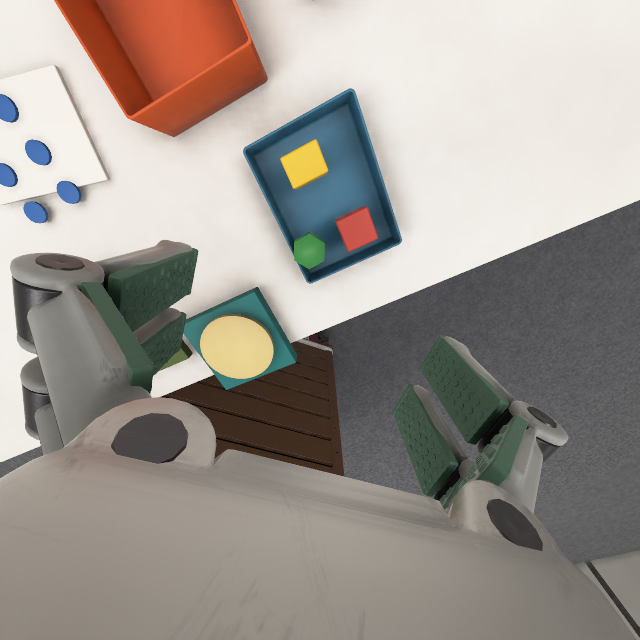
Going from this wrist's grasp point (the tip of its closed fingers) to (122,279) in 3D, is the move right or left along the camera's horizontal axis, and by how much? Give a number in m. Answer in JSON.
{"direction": "left", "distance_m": 0.045}

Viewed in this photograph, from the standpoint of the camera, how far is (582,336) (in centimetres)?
131.8

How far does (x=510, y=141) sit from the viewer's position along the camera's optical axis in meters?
0.35

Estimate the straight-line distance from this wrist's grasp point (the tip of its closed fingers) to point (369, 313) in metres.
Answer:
1.15

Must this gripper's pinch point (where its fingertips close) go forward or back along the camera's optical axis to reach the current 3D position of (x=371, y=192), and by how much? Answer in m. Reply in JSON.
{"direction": "forward", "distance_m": 0.242}

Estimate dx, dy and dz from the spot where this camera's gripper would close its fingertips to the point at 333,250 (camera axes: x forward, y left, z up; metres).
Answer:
(0.274, -0.025, 0.114)

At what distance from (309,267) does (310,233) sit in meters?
0.04

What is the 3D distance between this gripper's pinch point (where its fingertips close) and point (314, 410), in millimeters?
722

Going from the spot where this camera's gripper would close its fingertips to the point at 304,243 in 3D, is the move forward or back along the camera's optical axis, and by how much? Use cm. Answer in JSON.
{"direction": "forward", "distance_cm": 19.9}

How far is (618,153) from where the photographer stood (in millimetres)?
356

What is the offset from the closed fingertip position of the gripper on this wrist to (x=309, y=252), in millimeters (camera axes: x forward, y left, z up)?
(200, 7, 93)

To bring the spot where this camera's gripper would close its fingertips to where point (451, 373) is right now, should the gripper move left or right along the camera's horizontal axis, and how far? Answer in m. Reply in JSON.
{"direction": "right", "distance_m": 0.059}

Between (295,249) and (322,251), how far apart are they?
0.110 ft

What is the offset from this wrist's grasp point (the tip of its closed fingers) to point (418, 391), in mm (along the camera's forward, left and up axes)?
(4, -54, -25)

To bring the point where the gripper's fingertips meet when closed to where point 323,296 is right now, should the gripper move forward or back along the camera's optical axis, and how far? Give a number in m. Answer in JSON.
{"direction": "forward", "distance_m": 0.307}

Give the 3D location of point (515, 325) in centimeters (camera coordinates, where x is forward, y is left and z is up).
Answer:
(128.9, -93.3, -2.6)

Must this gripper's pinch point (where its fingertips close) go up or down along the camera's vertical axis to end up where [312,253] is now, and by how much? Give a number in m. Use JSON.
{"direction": "up", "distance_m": 0.092}

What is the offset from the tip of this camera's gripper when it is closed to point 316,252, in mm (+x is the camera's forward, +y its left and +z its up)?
(202, -1, 93)

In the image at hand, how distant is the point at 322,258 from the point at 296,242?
37 mm

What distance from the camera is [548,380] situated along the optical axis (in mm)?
1427
